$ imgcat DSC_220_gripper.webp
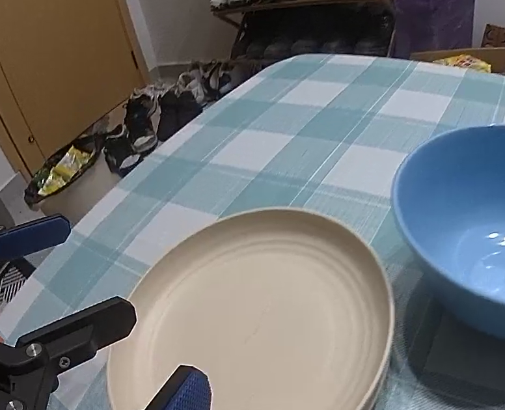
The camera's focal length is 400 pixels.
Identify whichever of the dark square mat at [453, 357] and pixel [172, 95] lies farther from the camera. It would be pixel [172, 95].
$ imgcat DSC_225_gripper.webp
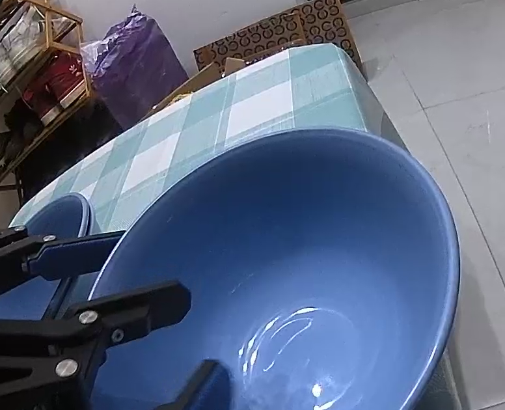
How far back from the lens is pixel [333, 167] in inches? I'd say 7.3 in.
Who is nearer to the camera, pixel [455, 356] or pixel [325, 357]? The nearer one is pixel [325, 357].
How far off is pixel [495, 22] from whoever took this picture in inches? Roughly 48.3 in.
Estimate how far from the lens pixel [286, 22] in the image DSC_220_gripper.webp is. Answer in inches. About 55.1 in from the camera.
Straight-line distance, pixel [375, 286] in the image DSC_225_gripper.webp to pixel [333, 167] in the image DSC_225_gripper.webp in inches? approx 2.3 in
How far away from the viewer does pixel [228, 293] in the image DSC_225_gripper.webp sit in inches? The depth is 8.5 in.
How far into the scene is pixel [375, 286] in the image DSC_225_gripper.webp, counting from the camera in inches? Approximately 6.8 in.
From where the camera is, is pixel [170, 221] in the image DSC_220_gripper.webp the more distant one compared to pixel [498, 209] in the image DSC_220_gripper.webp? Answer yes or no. yes
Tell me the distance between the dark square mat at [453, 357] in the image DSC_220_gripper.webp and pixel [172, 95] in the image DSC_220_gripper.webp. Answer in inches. roughly 64.4 in
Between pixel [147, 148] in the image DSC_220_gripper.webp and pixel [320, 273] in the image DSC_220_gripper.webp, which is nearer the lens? Pixel [320, 273] in the image DSC_220_gripper.webp.
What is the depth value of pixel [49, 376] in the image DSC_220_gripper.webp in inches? It's about 4.8 in away.
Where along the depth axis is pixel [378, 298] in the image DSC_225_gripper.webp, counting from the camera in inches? About 6.6 in from the camera.
